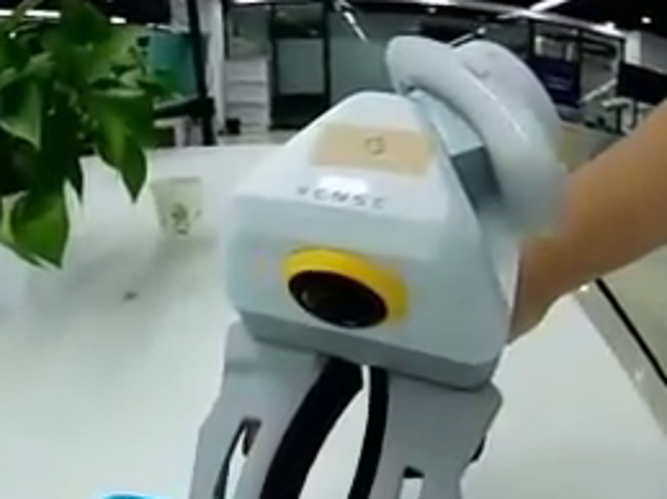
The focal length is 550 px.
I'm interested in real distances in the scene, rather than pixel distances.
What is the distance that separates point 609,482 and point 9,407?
435 mm

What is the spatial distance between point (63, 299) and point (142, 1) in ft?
5.133

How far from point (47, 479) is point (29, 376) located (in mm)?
142

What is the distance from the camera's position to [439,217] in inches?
4.31

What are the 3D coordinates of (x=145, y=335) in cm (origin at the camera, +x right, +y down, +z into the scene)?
(-16.8, 7.4, 46.4)

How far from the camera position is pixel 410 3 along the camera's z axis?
602.6 centimetres

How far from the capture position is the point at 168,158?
147.6 centimetres

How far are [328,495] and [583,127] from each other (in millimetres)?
5406

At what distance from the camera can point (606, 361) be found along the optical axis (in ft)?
1.495

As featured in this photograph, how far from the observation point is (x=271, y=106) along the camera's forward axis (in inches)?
253.91

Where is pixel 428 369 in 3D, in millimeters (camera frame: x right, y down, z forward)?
(27, 32, 149)

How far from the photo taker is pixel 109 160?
1.659 ft

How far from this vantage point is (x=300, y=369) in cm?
16.3

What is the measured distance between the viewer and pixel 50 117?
442 millimetres

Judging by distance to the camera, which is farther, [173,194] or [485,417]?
[173,194]

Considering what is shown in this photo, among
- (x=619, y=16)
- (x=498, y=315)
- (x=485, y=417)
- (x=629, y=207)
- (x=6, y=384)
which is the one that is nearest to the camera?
(x=498, y=315)

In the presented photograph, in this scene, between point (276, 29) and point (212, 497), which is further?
point (276, 29)

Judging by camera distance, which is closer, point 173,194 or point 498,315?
point 498,315

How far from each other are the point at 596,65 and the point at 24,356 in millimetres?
6732

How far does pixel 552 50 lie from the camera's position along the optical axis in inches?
230.20

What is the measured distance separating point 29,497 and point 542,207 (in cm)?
30.6

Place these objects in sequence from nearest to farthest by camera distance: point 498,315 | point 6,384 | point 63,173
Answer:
point 498,315, point 6,384, point 63,173

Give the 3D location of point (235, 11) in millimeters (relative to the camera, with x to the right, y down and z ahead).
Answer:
(-1035, -2968, 6157)
